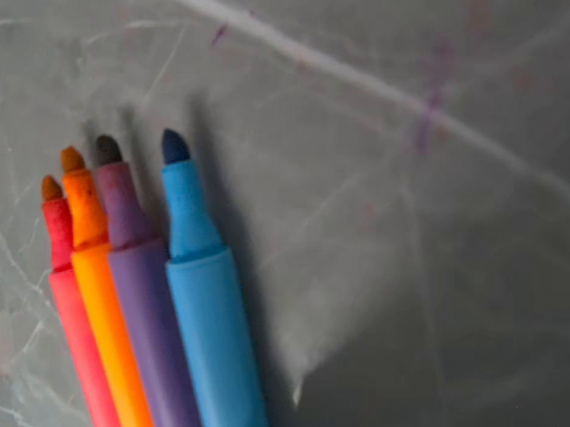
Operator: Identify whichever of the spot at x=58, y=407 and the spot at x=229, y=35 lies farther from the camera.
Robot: the spot at x=58, y=407
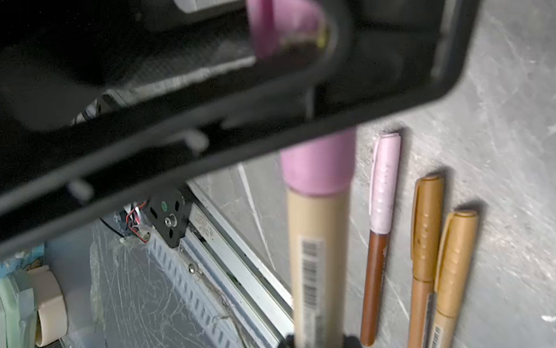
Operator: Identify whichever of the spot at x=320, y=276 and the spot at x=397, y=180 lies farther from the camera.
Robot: the spot at x=397, y=180
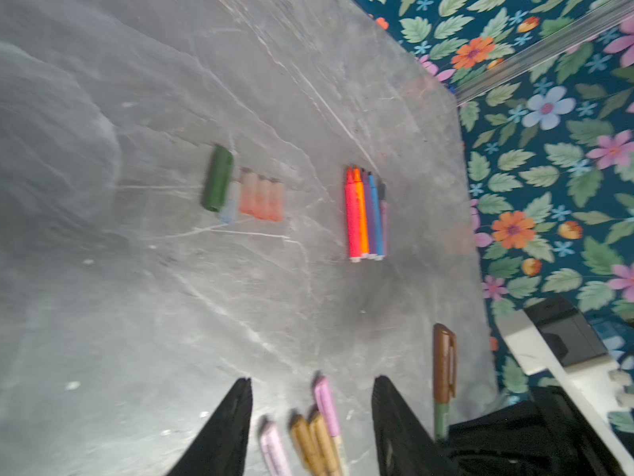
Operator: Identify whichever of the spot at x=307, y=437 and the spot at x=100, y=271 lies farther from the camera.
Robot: the spot at x=307, y=437
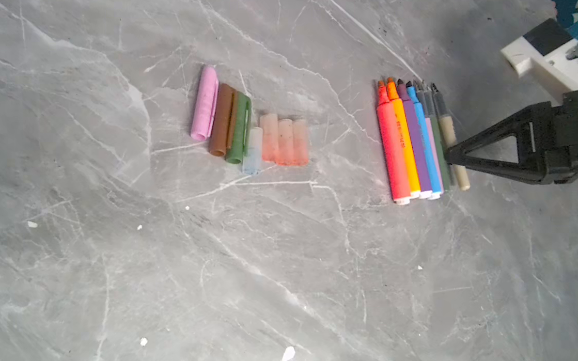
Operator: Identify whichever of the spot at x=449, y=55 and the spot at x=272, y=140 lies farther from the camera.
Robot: the spot at x=449, y=55
